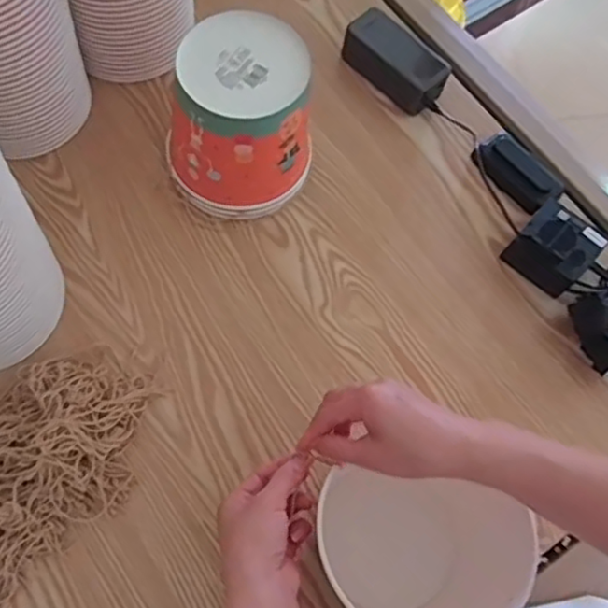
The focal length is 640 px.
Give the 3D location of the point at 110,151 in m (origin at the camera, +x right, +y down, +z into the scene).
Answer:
(-0.228, -0.179, 0.734)

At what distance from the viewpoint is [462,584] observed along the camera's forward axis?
60.1 cm

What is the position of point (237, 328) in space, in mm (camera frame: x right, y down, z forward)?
(-71, 26, 667)

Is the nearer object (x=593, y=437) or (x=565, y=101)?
(x=593, y=437)

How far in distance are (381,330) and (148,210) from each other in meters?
0.29

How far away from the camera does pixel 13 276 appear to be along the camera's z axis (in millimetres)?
525

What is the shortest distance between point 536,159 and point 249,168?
14.61 inches

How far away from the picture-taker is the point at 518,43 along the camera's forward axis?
6.857 feet

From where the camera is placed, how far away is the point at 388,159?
780mm

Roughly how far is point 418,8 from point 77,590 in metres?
0.81

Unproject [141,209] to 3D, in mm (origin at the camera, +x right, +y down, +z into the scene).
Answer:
(-184, -106, 707)

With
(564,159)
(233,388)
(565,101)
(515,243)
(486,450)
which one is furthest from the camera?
(565,101)

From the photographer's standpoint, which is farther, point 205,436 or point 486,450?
point 205,436

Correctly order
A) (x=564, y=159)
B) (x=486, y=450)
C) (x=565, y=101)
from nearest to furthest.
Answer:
1. (x=486, y=450)
2. (x=564, y=159)
3. (x=565, y=101)

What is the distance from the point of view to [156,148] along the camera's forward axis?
742 mm

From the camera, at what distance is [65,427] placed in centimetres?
54.2

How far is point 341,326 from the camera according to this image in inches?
27.03

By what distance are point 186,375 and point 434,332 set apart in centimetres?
26.8

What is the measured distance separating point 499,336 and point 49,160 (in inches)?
21.26

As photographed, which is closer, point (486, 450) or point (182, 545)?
point (486, 450)

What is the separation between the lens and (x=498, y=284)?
730mm

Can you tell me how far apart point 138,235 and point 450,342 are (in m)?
0.36

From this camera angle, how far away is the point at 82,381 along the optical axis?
57.5 centimetres
